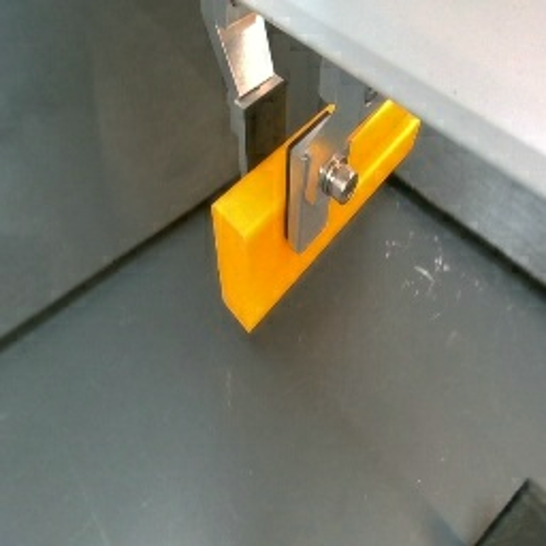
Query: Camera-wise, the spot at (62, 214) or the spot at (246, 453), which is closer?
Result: spot at (246, 453)
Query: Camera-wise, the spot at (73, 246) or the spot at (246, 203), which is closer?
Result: spot at (246, 203)
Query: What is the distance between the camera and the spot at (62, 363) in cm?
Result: 17.9
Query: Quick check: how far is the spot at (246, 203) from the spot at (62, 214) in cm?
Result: 11.7
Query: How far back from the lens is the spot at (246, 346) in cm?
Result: 19.0
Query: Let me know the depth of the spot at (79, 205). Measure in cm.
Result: 19.3
